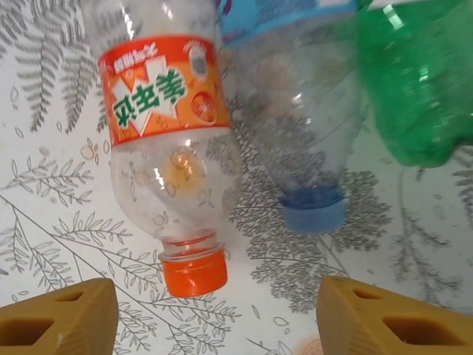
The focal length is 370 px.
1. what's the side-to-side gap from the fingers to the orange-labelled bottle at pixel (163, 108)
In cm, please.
left: 2.2 cm
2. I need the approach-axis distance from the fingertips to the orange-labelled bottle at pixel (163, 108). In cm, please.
7.7 cm
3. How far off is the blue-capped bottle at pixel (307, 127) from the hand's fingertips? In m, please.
0.097 m
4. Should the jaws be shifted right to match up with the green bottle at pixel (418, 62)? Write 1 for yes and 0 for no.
1
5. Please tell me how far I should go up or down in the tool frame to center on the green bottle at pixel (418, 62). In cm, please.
up: 4.1 cm
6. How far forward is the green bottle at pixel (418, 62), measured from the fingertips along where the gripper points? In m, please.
0.096 m
